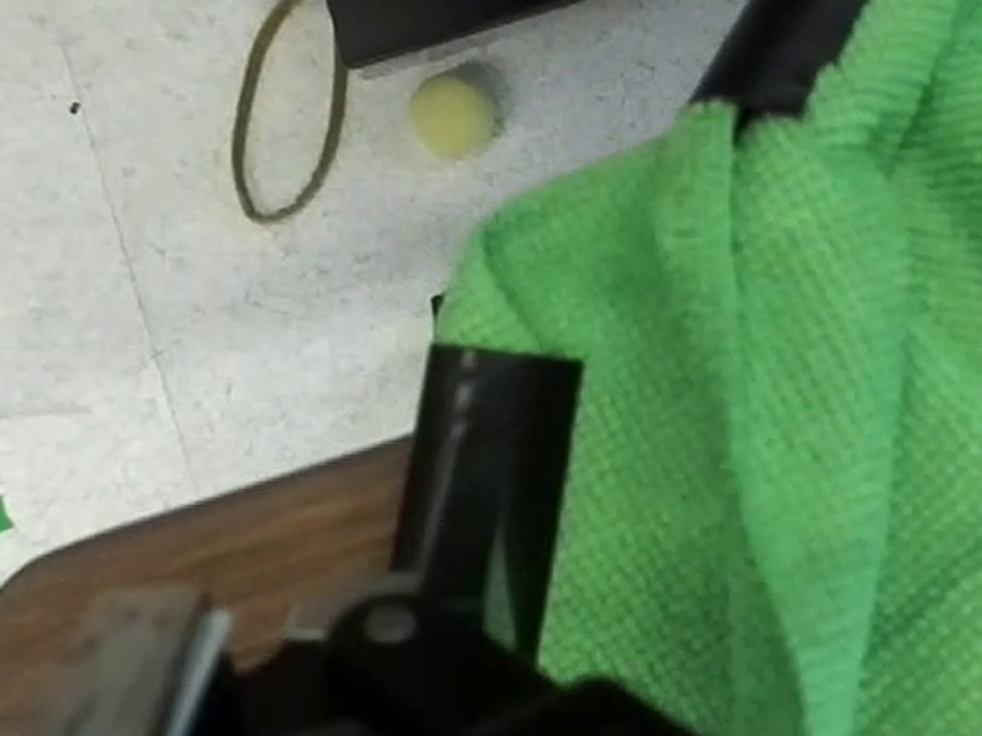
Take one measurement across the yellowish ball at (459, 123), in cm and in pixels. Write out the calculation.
True span ≈ 5.7 cm
Opposite edges: (423, 82), (482, 149)
Apparent span = √((482 - 423)² + (149 - 82)²) = 89 px
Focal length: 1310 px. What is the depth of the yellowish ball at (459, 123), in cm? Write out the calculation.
Distance from the camera = focal length · true span / apparent span = 1310 · 5.7 / 89 = 83.9 cm
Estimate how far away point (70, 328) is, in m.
0.88
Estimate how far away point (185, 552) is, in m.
0.18
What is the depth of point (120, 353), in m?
0.88
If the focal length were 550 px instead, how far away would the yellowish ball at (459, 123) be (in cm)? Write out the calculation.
Distance from the camera = focal length · true span / apparent span = 550 · 5.7 / 89 = 35.2 cm
